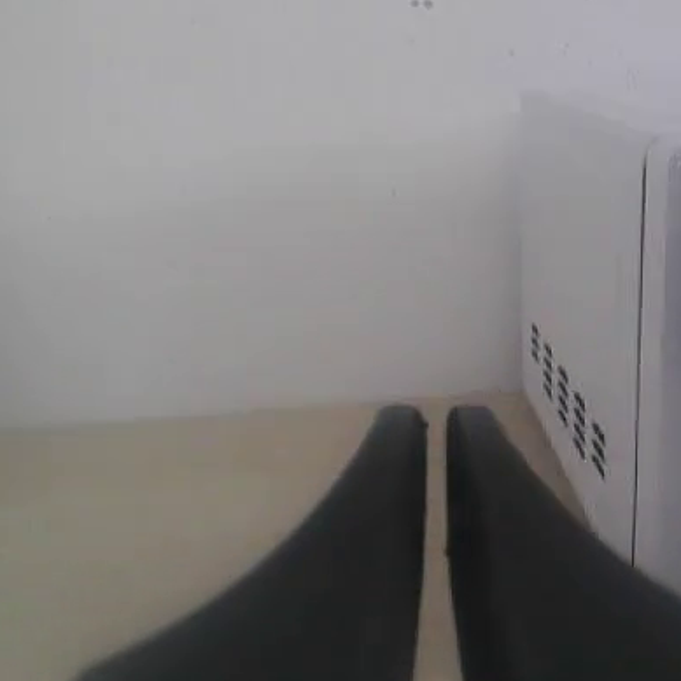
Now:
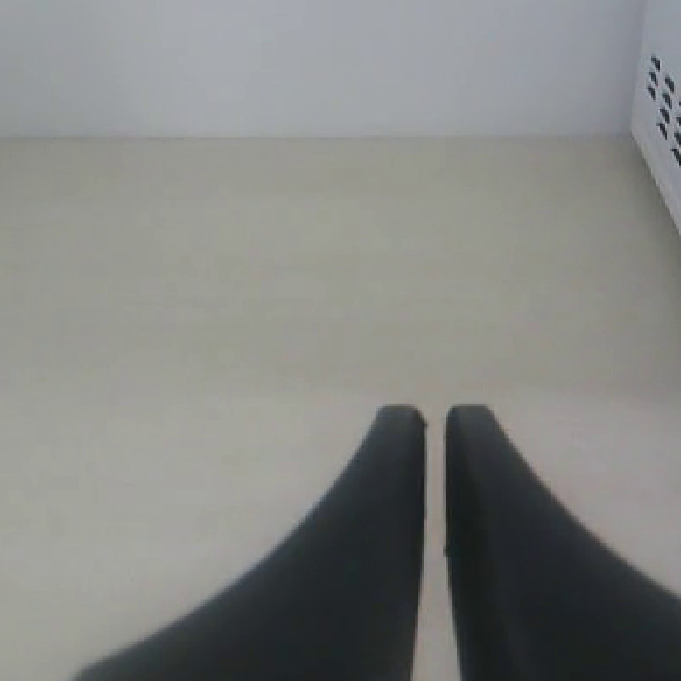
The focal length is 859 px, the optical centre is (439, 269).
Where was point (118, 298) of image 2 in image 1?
[6, 613]
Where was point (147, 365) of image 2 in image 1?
out of view
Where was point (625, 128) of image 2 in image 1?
[518, 387]
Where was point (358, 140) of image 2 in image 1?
[262, 417]
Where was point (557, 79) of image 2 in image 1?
[449, 347]
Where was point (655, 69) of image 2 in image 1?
[535, 335]
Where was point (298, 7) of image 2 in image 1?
[202, 298]
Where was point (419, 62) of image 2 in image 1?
[319, 339]
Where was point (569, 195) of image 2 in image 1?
hidden
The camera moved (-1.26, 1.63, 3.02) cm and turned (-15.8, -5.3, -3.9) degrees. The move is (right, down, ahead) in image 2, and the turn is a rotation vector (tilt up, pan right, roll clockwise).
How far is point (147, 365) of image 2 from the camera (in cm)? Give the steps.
Match in image 1: out of view, so can't triangulate
Depth by eye ≈ 41.2 cm
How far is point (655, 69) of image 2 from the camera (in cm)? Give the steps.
Match in image 1: (535, 335)
Lens distortion: small
Corrected for the turn = (535, 335) rotated by (15.8, 5.3, 3.9) degrees = (623, 104)
Disparity in y = 104 - 69 = 35 px
Pixels from centre = 104 - 269 = -165 px
Depth = (focal length × move down - pixels from centre × move ahead) / disparity = (859 × 1.63 - (-165) × 3.02) / 35 = (1400.17 - (-498.3)) / 35 = 1898.47 / 35 = 54.2 cm
